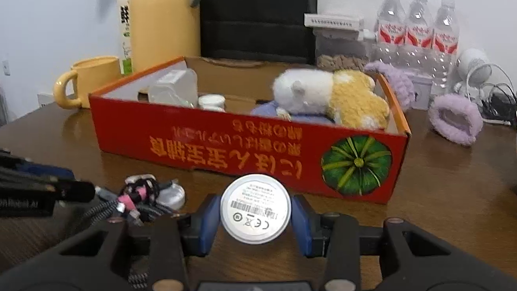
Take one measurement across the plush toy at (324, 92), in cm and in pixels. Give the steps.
Physical size: about 13.1 cm
Edge pixels: (274, 81), (389, 107)
Apparent size = sqrt((389 - 274)^2 + (107 - 81)^2) = 118 px
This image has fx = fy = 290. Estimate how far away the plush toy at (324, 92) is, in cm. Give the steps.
Depth = focal length * physical size / apparent size = 290 * 13.1 / 118 = 32.2 cm
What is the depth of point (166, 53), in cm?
50.0
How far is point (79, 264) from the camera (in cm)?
5.7
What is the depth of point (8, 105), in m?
1.299
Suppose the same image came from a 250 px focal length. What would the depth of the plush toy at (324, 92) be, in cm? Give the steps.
Depth = focal length * physical size / apparent size = 250 * 13.1 / 118 = 27.8 cm
